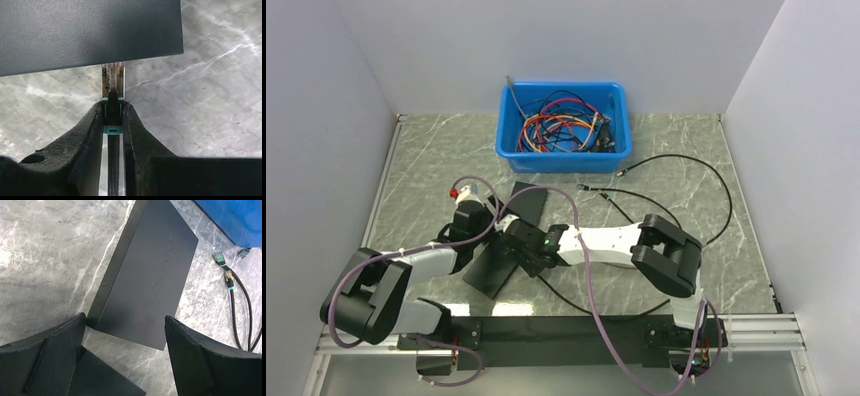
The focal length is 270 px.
The teal boot seen at (114, 115) is how far from the point at (176, 160) in centimeters? Leave out the unit. Answer: 10.4
Check whether the distance from the camera to the point at (172, 24) is below 5 centimetres. Answer: No
What distance is the teal boot seen at (114, 115) from the camera at in centimeters? Leave out the unit. Answer: 13.7
How far does the camera sit from the point at (69, 192) in centimeters? Leave out the unit. Answer: 6.3
Distance of the point at (242, 113) from the lens in centimeters? Leave out the unit. Answer: 15.4
nearer the camera? the point at (176, 160) or the point at (247, 90) Answer: point at (176, 160)
what is distance of the point at (128, 19) to the camera
(Unit: centimeters) Leave out the unit. Answer: 10.5
What's the camera's distance to the point at (121, 97) in centimeters? Leave out the unit. Answer: 13.6
